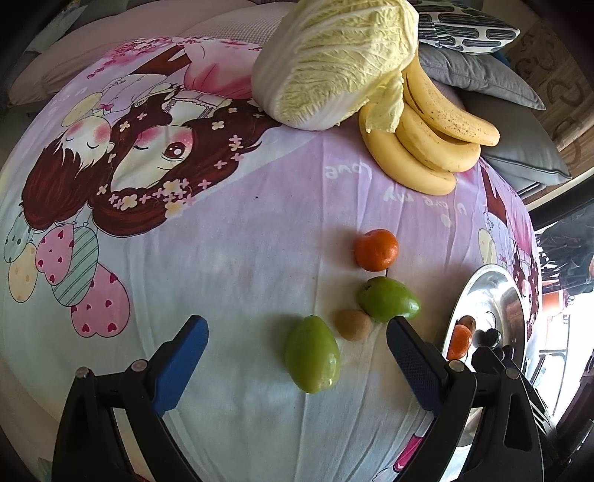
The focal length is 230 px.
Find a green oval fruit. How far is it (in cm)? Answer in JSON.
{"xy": [312, 357], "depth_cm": 13.1}
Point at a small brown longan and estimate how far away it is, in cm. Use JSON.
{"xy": [353, 323], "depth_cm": 15.6}
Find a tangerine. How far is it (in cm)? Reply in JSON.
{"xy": [376, 248], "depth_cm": 16.4}
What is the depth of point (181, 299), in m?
0.146
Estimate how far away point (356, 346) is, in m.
0.167
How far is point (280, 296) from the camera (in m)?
0.163
